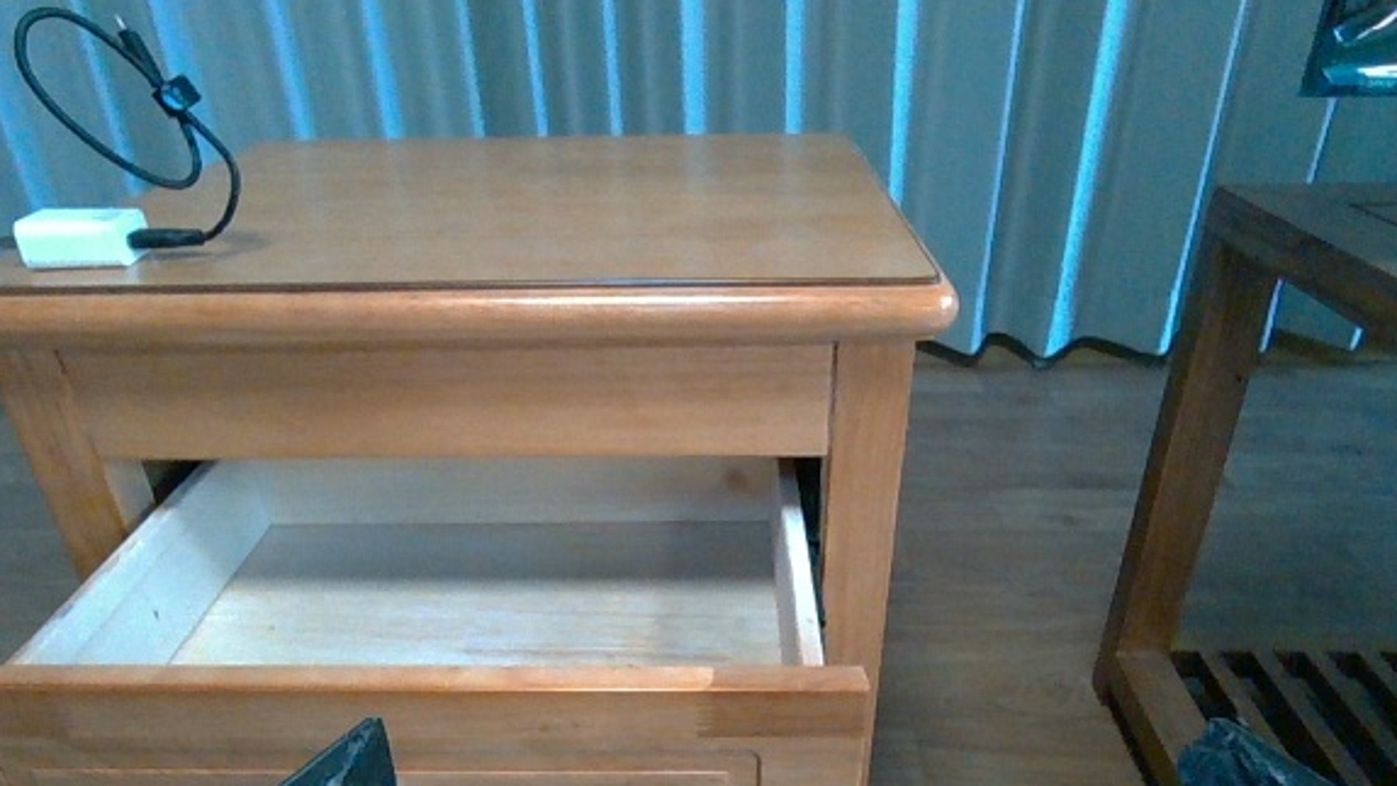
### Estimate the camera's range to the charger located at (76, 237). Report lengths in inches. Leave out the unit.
18.1

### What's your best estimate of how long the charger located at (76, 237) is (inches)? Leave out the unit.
2.1

